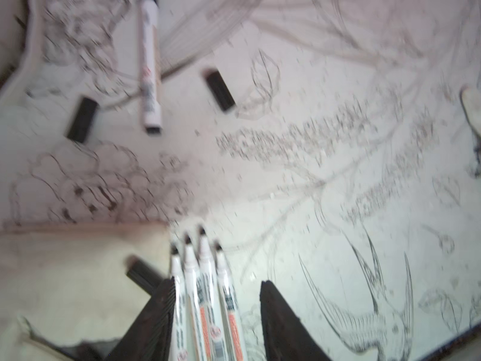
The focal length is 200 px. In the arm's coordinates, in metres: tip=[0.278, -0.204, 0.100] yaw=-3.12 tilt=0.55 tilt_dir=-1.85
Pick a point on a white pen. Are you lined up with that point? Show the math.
White pen: pixel (205, 261)
Where the gripper would land: (197, 243)
Gap right in the picture: about 0.007 m
Gap up in the picture: about -0.013 m
Picture right, in the arm's axes = (cos(yaw), sin(yaw)) = (cos(-3.12), sin(-3.12)) = (-1.000, -0.022)
Picture up, in the arm's axes = (-sin(yaw), cos(yaw)) = (0.022, -1.000)
Move = gap right * picture right + gap up * picture up = 0.007 * (-1.000, -0.022) + (-0.013) * (0.022, -1.000) = (-0.007, 0.013) m
Target = tip + move = (0.278, -0.204) + (-0.007, 0.013) = (0.271, -0.191) m
Distance to move = sqrt((-0.007)^2 + 0.013^2) = 0.015 m
Lined up (within 0.02 m)? 0.015 < 0.02, so yes
